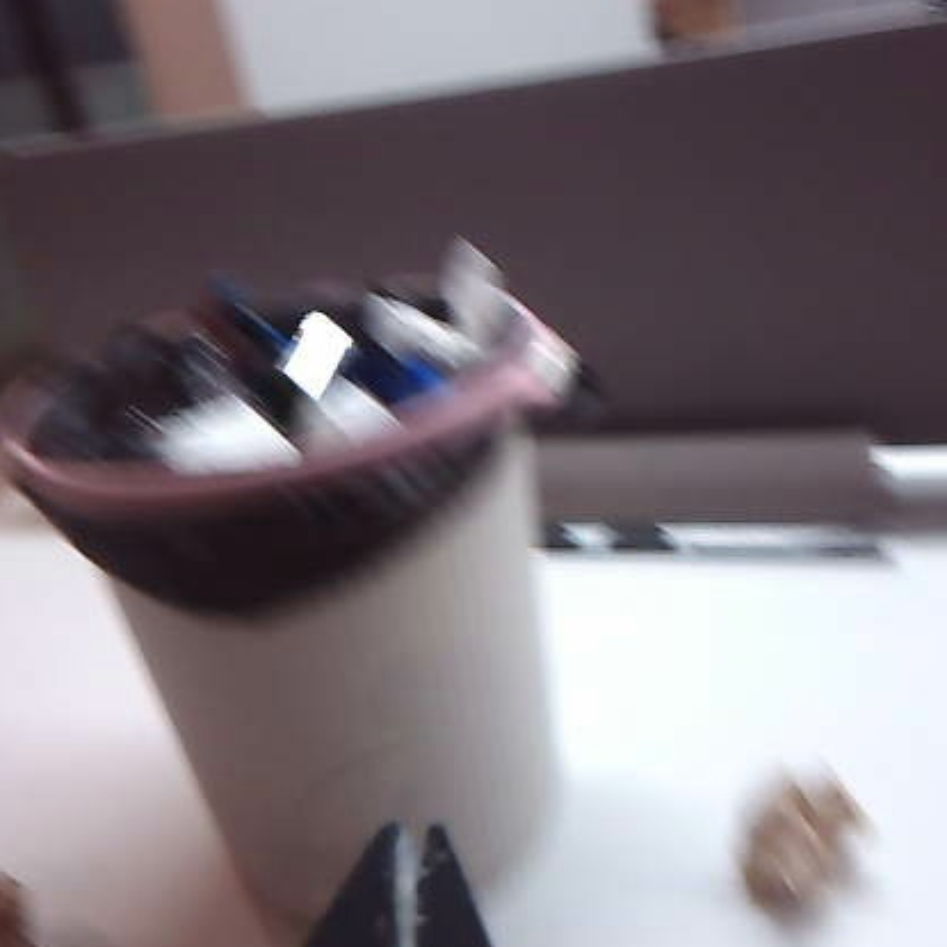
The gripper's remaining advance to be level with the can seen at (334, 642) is 25.5 cm.
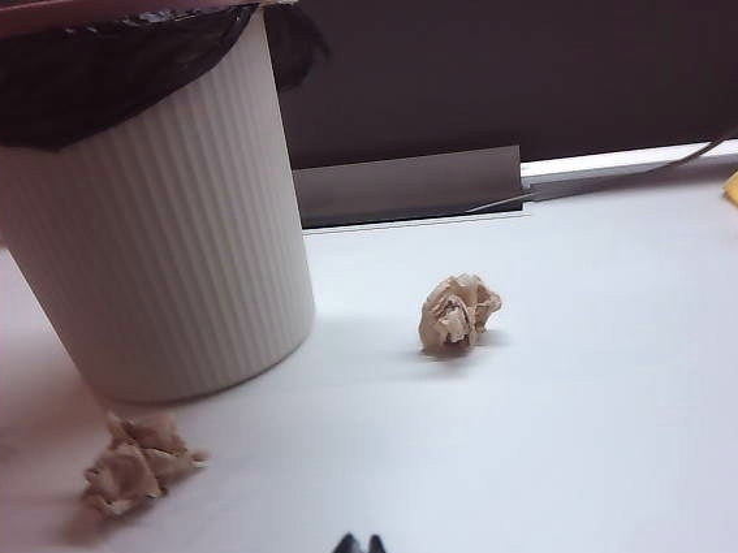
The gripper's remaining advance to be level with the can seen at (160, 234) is 27.1 cm.
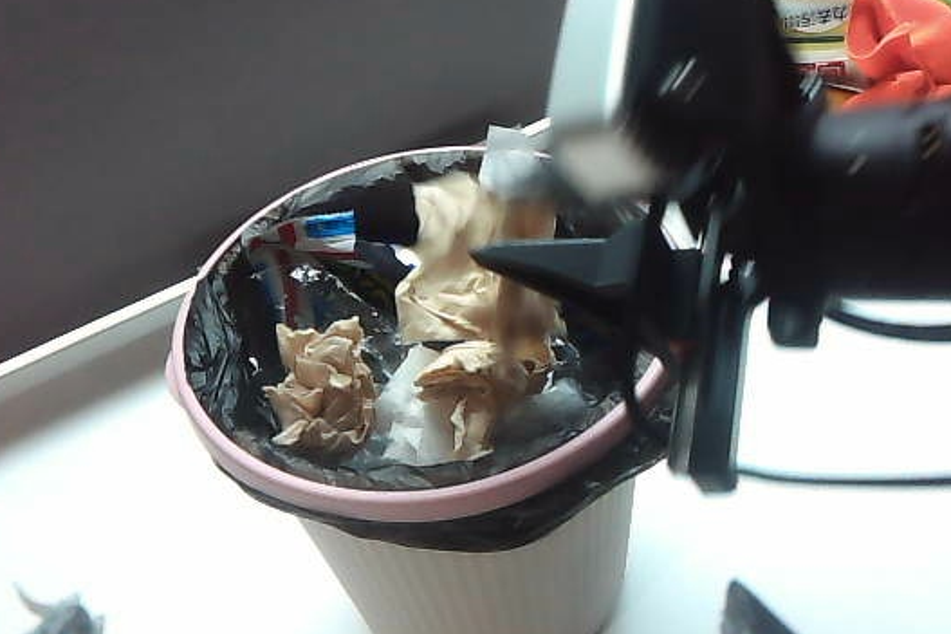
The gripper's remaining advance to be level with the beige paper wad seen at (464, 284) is 27.1 cm.
